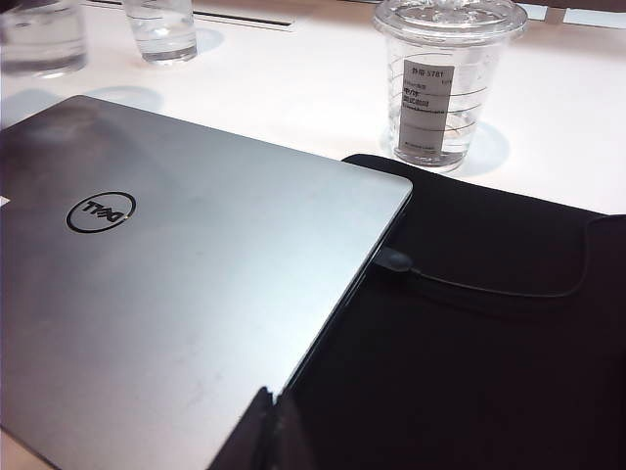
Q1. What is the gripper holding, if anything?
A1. The gripper doesn't appear to be holding anything.

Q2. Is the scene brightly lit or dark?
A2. Brightly lit

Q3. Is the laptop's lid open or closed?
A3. Closed

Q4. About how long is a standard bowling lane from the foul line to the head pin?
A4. About 18 metres (60 feet)

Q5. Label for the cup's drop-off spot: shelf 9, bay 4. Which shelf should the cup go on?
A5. The cup should go on shelf 9.

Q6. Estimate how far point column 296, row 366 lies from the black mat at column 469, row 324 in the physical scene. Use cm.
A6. 9.2

